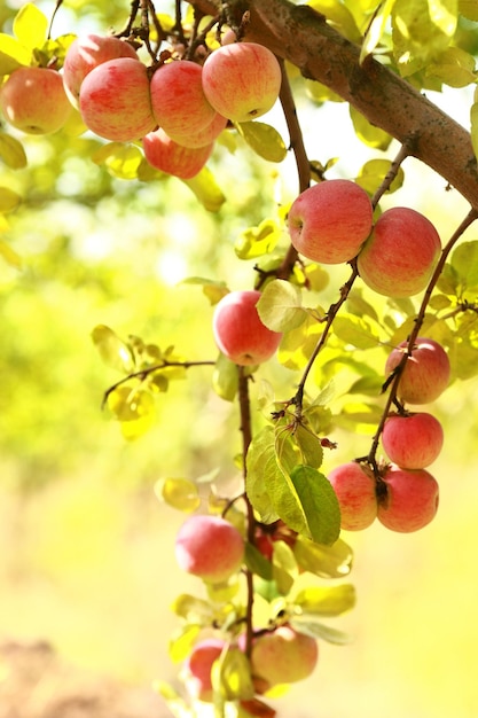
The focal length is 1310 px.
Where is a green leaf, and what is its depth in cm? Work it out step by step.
Location: (318, 504)
Edges: (303, 466), (331, 543)
Size in the image = sqrt((331 - 303)^2 + (543 - 466)^2) = 82 px
Actual size ≈ 5.7 cm
Depth = focal length * actual size / size in the image = 1310 * 5.7 / 82 = 91.1 cm
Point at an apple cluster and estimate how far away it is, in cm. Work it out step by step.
Location: (404, 450)
Edges: (365, 528), (433, 342)
Size in the image = sqrt((433 - 365)^2 + (528 - 342)^2) = 198 px
Actual size ≈ 16.3 cm
Depth = focal length * actual size / size in the image = 1310 * 16.3 / 198 = 107.8 cm
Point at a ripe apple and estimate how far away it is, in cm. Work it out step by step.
Location: (399, 254)
Edges: (382, 294), (418, 212)
Size in the image = sqrt((418 - 382)^2 + (294 - 212)^2) = 90 px
Actual size ≈ 6.5 cm
Depth = focal length * actual size / size in the image = 1310 * 6.5 / 90 = 94.6 cm
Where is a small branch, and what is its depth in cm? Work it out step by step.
Location: (323, 337)
Edges: (296, 419), (355, 262)
Size in the image = sqrt((355 - 296)^2 + (419 - 262)^2) = 168 px
Actual size ≈ 12.1 cm
Depth = focal length * actual size / size in the image = 1310 * 12.1 / 168 = 94.4 cm
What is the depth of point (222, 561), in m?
1.288
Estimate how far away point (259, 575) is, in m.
1.290
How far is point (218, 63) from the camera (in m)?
0.987
